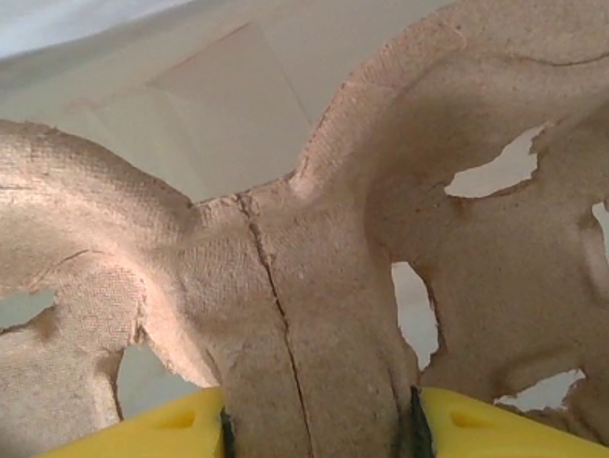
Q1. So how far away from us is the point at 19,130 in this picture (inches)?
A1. about 3.1in

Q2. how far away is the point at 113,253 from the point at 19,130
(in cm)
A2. about 2.7cm

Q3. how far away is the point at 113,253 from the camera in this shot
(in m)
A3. about 0.099m

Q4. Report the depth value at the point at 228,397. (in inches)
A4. about 3.2in

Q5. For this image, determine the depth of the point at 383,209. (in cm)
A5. about 10.9cm

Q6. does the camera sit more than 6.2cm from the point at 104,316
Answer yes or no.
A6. yes

